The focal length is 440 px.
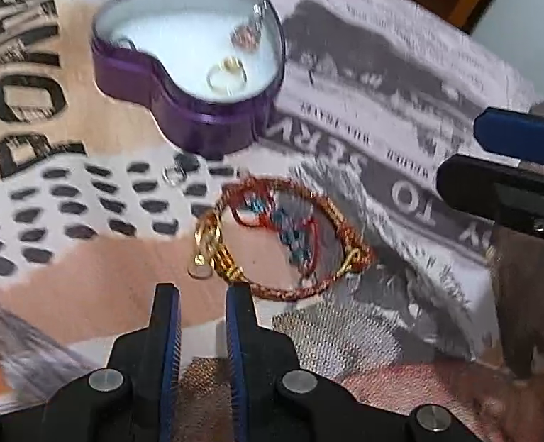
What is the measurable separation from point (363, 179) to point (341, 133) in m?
0.029

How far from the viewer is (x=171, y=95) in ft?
0.578

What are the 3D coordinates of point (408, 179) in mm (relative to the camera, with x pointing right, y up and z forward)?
(69, 20, 212)

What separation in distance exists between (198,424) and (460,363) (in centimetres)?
10.8

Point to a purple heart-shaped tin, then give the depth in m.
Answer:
[206, 100], 0.172 m

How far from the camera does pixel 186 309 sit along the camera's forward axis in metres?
0.152

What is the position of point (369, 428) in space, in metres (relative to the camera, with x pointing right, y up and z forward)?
(0.019, -0.039, 0.074)

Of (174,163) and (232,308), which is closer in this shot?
(232,308)

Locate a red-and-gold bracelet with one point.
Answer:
[294,238]

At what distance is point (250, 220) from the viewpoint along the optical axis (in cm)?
18.1

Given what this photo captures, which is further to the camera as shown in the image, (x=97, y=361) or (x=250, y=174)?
(x=250, y=174)

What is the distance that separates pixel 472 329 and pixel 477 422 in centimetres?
4.3

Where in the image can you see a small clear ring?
(174, 176)

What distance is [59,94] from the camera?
19.3 cm

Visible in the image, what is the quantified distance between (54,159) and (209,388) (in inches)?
4.35

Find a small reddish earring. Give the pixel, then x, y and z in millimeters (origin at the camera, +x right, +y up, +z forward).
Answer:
[246, 34], at (-11, 96, 210)

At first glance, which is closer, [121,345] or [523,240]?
[121,345]

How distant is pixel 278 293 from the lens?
0.166 meters

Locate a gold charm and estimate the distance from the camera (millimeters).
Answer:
[201, 269], 164 millimeters

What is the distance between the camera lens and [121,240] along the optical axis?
0.155 metres

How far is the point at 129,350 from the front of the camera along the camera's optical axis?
90mm

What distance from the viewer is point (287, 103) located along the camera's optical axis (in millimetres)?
224
